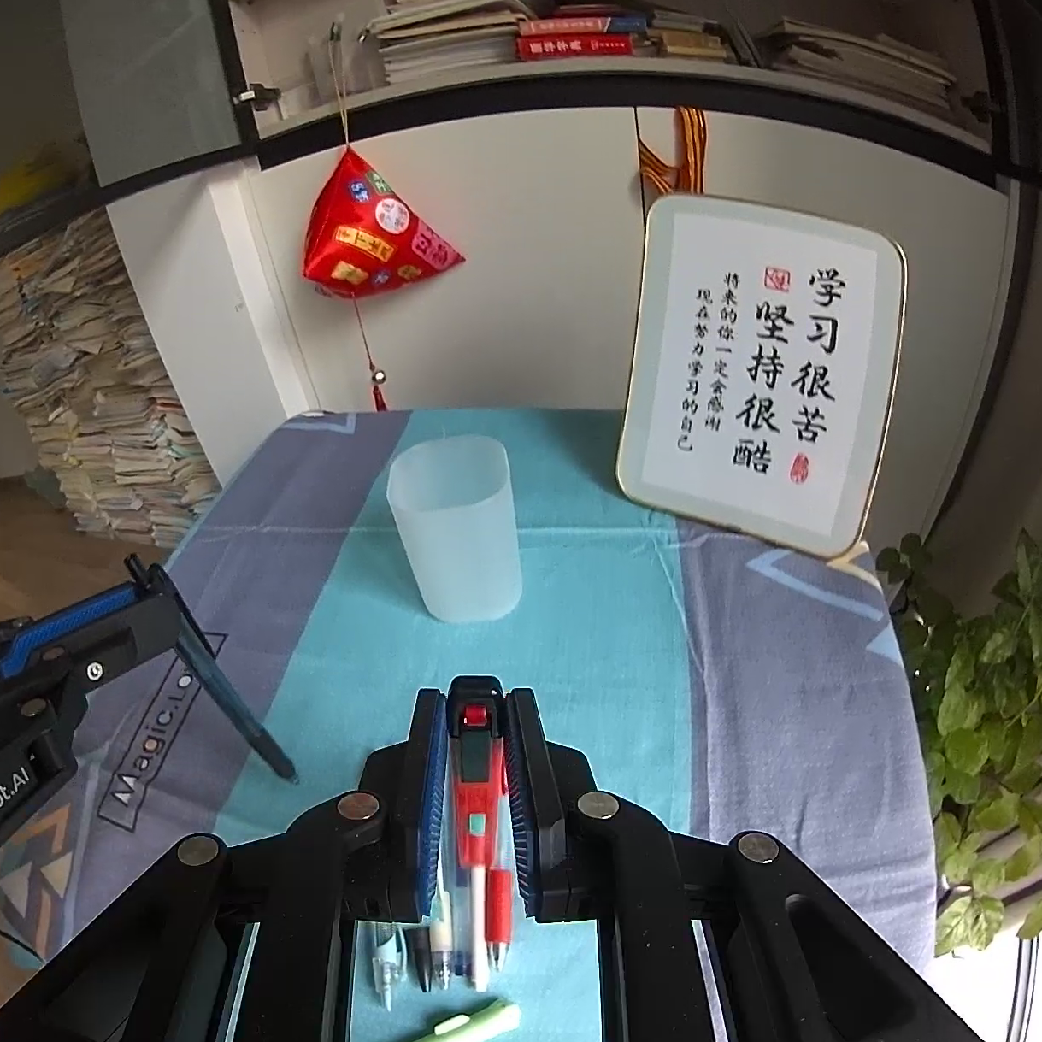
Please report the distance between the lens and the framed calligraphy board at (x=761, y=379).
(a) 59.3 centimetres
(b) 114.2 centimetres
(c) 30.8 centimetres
c
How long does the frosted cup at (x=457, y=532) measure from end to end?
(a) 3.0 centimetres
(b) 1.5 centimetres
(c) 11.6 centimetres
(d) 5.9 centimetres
c
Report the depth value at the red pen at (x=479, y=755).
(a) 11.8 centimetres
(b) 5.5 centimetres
a
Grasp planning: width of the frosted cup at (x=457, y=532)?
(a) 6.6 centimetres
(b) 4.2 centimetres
a
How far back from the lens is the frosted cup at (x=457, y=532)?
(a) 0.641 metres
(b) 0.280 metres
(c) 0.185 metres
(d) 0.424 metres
b
